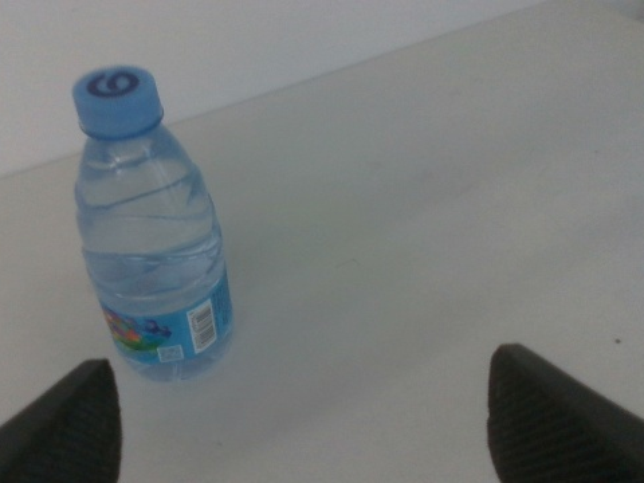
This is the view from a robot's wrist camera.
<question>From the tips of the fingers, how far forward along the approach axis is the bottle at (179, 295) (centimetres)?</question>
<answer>About 14.8 centimetres</answer>
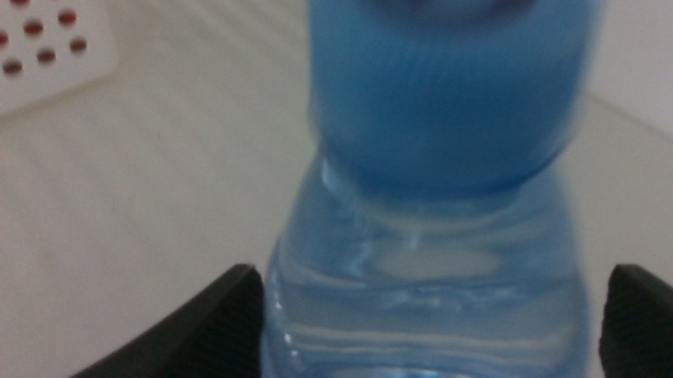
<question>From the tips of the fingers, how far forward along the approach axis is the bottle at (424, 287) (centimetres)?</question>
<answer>About 10.8 centimetres</answer>
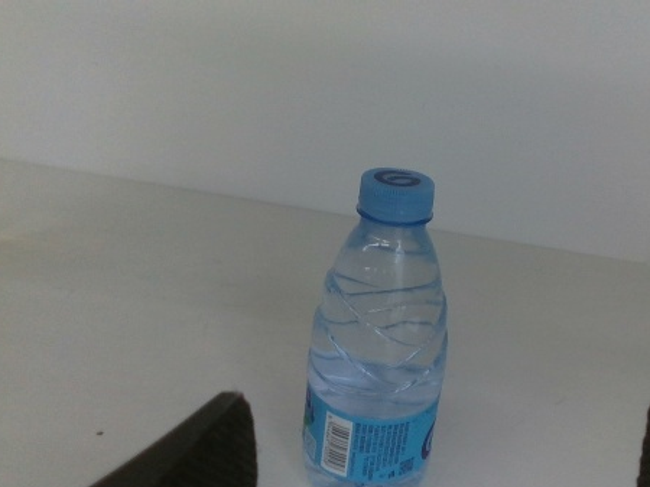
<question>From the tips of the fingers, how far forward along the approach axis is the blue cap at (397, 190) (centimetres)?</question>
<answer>About 16.0 centimetres</answer>
